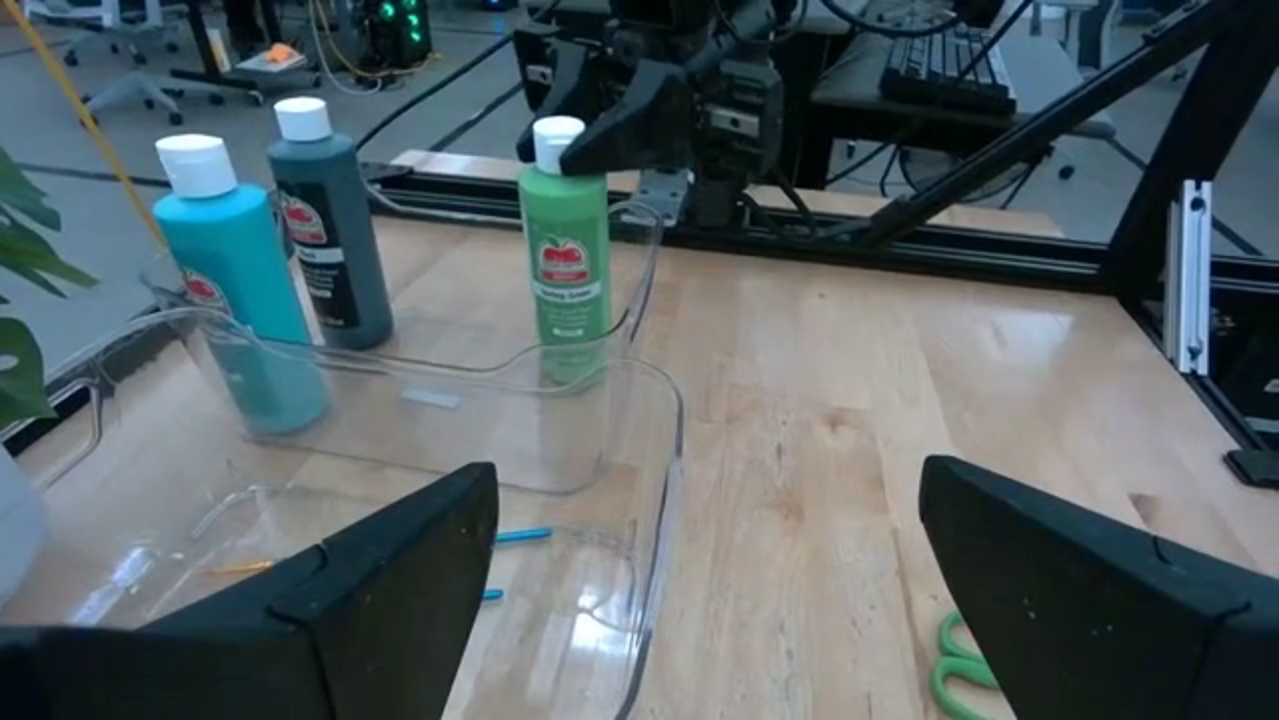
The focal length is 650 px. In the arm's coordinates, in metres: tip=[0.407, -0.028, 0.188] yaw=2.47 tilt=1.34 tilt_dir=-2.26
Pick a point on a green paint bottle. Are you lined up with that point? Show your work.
Green paint bottle: at (566, 261)
Where the gripper would land if lowered straight down: below the picture
Error right in the picture ≈ -0.049 m
Error up in the picture ≈ 0.255 m
Picture right, in the arm's axes = (cos(yaw), sin(yaw)) = (cos(2.47), sin(2.47)) = (-0.783, 0.622)
Picture up, in the arm's axes = (-sin(yaw), cos(yaw)) = (-0.622, -0.783)
Move = error right · picture right + error up · picture up = -0.049 · (-0.783, 0.622) + 0.255 · (-0.622, -0.783) = (-0.120, -0.230) m
Goal = tip + move = (0.407, -0.028) + (-0.120, -0.230) = (0.287, -0.258) m
Distance to move = √((-0.120)² + (-0.230)²) = 0.259 m
Lined up (within 0.02 m)? 0.259 ≥ 0.02, so no
